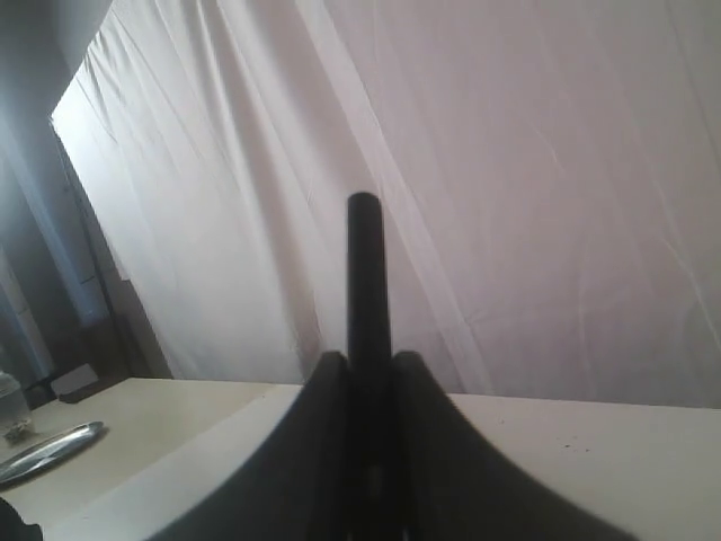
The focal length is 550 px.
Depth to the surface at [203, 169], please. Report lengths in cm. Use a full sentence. From the viewpoint of this photo, the surface at [203, 169] is 124.0cm away.
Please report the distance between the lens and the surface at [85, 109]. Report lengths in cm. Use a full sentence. Measured from the camera, the surface at [85, 109] is 164.6cm away.
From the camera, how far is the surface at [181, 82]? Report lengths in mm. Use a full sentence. The range from the camera to the surface at [181, 82] is 1168mm.
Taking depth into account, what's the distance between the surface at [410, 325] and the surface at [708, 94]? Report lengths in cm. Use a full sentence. The surface at [708, 94] lies at a distance from the surface at [410, 325] of about 52.3cm.
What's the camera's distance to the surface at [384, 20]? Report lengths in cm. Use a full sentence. The distance from the camera to the surface at [384, 20] is 72.0cm.
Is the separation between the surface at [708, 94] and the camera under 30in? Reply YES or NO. YES.
